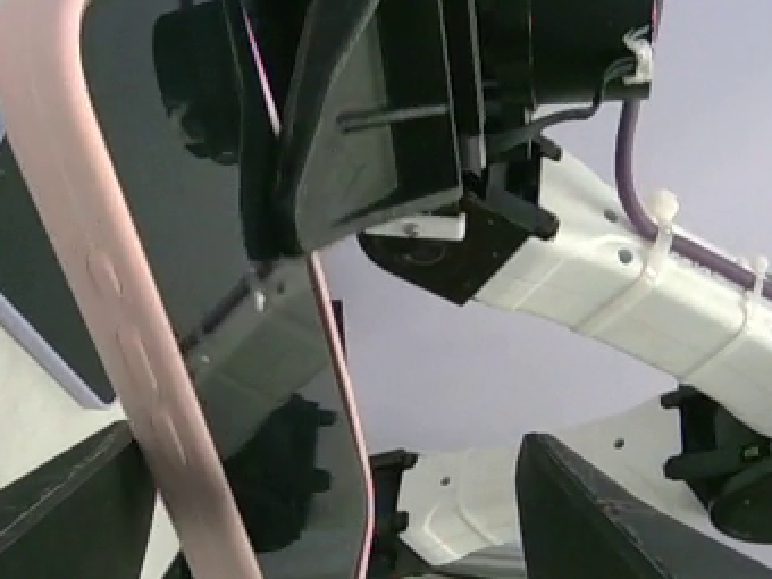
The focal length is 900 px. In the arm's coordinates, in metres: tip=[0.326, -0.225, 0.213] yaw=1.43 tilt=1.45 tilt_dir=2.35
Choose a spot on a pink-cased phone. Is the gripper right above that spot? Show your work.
Pink-cased phone: at (37, 66)
Spot straight below the gripper: (259, 444)
Error right in the picture ~ -0.054 m
Error up in the picture ~ 0.048 m
Picture right, in the arm's axes = (cos(yaw), sin(yaw)) = (cos(1.43), sin(1.43)) = (0.140, 0.990)
Picture up, in the arm's axes = (-sin(yaw), cos(yaw)) = (-0.990, 0.140)
Move = error right * picture right + error up * picture up = -0.054 * (0.140, 0.990) + 0.048 * (-0.990, 0.140) = (-0.055, -0.047) m
New position = tip + move = (0.326, -0.225) + (-0.055, -0.047) = (0.271, -0.272) m
Distance to move = sqrt((-0.055)**2 + (-0.047)**2) = 0.072 m
Lined up (within 0.02 m)? 0.072 >= 0.02, so no
